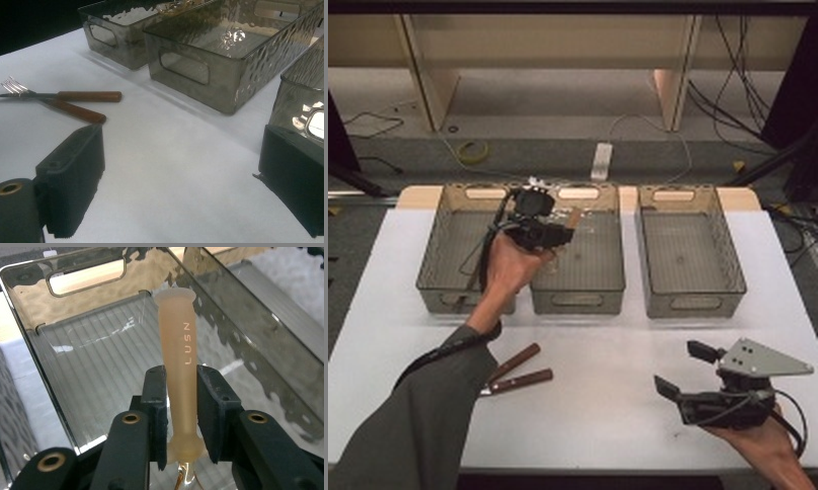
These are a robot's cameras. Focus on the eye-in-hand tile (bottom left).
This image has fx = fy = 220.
[request] How far is the tan wooden handle at <179, 368> from where the picture was taken? I need it in centimetres.
[reply] 8.6
[request] Which one's nearer, the spot at pixel <218, 467> or the spot at pixel <57, 330>?
[reply] spot at pixel <218, 467>
[request] what's the real distance the tan wooden handle at <179, 368> to the spot at pixel <9, 466>
I need it in centimetres.
[reply] 10.7
